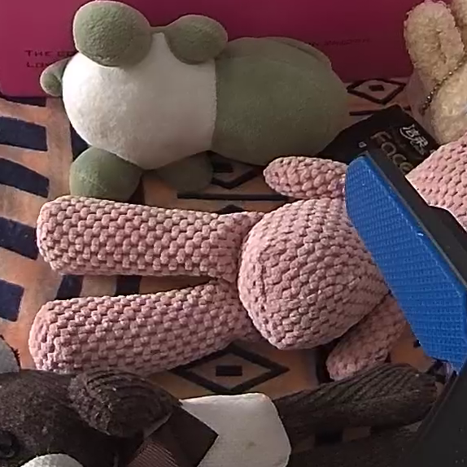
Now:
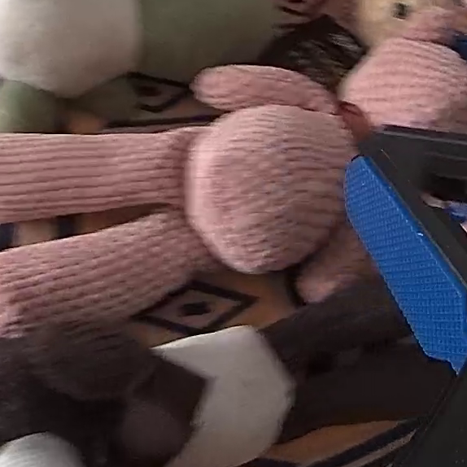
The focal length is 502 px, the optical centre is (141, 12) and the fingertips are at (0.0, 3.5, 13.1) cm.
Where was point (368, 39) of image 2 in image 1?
[439, 134]
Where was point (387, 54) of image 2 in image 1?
[441, 160]
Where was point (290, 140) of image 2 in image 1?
[330, 237]
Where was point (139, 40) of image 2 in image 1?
[214, 126]
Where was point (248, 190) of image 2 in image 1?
[286, 278]
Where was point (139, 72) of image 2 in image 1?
[215, 152]
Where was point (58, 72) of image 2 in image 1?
[138, 147]
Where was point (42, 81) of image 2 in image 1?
[123, 153]
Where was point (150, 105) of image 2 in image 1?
[222, 181]
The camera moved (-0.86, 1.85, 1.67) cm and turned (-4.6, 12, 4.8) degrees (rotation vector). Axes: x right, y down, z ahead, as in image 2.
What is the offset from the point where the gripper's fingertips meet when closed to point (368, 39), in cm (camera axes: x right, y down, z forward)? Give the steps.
Match in image 1: (439, 134)
Lens distortion: too large to triangulate
Depth by eye ≈ 21.0 cm
Right of the camera ≈ 10.3 cm
Down from the camera ≈ 1.2 cm
Offset = (right, down, depth) − fingertips = (10.3, 1.2, 21.0) − (0.0, 3.5, 13.1) = (10.3, -2.3, 7.9) cm
Would the fingertips close on that exact spot? no
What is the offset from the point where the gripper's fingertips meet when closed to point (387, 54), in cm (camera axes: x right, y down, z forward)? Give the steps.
Match in image 1: (441, 160)
Lens distortion: too large to triangulate
Depth by eye ≈ 16.7 cm
Right of the camera ≈ 9.0 cm
Down from the camera ≈ 1.6 cm
Offset = (right, down, depth) − fingertips = (9.0, 1.6, 16.7) − (0.0, 3.5, 13.1) = (9.0, -1.9, 3.6) cm
Would the fingertips close on that exact spot? no
